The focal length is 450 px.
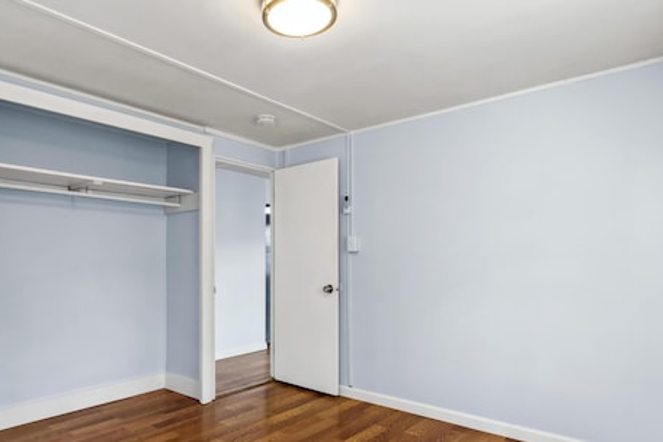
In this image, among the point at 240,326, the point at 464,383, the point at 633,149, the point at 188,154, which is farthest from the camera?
the point at 240,326

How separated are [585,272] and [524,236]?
17.5 inches

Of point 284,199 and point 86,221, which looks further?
point 284,199

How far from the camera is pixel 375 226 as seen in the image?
4.00m

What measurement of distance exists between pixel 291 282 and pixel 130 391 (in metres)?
1.78

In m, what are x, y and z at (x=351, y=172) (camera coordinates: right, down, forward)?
(0.17, -0.44, 4.22)

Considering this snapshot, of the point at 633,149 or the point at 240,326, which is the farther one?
the point at 240,326

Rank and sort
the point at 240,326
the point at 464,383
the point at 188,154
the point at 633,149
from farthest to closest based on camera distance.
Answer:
the point at 240,326, the point at 188,154, the point at 464,383, the point at 633,149

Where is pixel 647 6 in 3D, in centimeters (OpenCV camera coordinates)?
(148, -100, 228)

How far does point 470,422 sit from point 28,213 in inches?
146

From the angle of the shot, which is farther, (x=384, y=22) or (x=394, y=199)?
(x=394, y=199)

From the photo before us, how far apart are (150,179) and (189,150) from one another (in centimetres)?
52

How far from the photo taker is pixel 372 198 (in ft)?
13.3

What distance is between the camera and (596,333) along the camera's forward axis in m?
2.91

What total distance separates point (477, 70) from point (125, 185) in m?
2.70

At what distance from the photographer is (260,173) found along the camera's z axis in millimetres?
4901

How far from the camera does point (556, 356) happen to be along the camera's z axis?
3.04 metres

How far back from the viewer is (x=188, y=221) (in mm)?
4055

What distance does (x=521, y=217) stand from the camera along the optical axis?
3.26m

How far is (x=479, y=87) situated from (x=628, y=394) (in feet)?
7.14

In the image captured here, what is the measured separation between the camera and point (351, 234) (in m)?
4.15

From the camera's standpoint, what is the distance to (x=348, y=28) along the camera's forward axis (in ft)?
7.87

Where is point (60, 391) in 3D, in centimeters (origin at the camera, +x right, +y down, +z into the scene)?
(-218, 137, 342)
